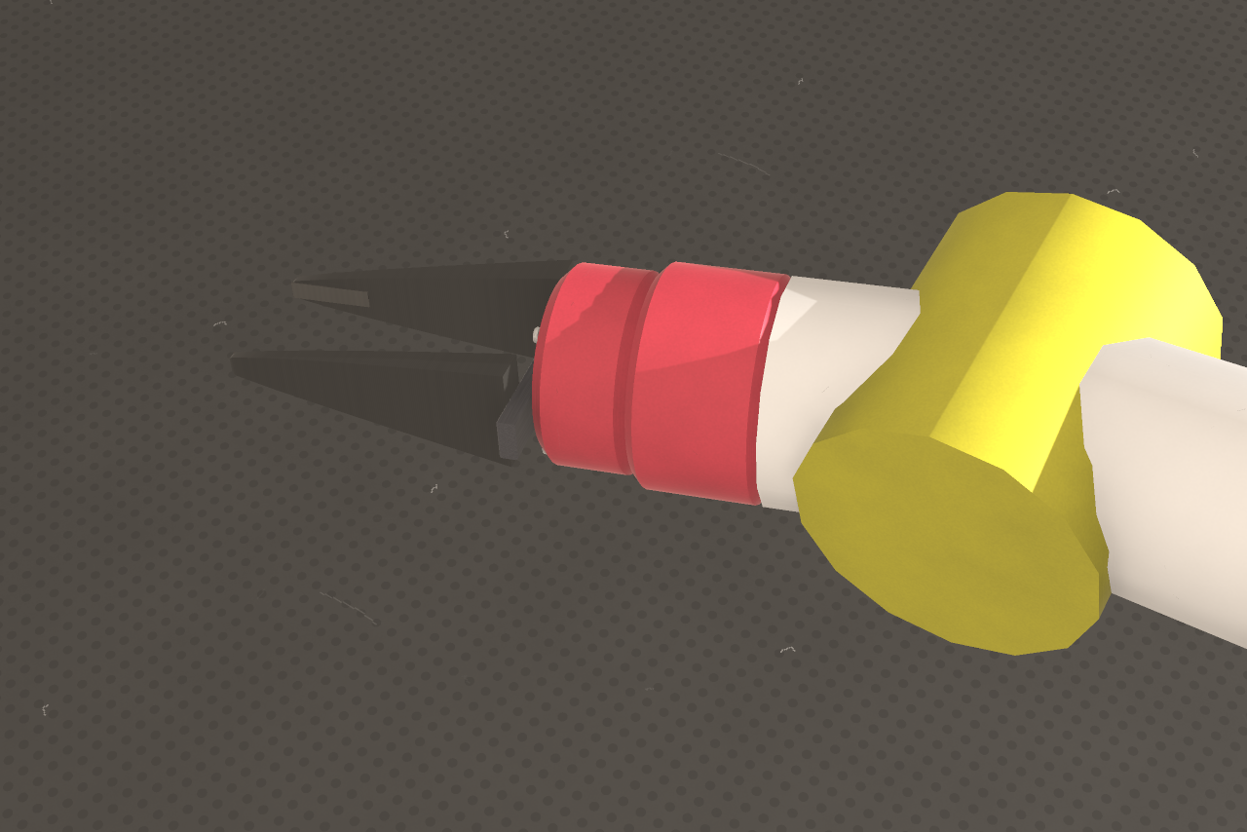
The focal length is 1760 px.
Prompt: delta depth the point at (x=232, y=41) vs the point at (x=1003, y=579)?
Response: 55.2 centimetres.

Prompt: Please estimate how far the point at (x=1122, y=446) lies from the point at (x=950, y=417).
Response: 4.6 centimetres.

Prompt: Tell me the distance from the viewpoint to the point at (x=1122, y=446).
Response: 47.0 centimetres.

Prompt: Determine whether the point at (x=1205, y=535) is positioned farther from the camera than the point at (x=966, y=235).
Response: No.

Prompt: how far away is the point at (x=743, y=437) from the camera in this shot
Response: 51.6 centimetres.

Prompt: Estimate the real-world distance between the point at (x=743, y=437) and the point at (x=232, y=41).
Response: 64.0 centimetres.

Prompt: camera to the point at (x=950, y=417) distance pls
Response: 47.2 centimetres.

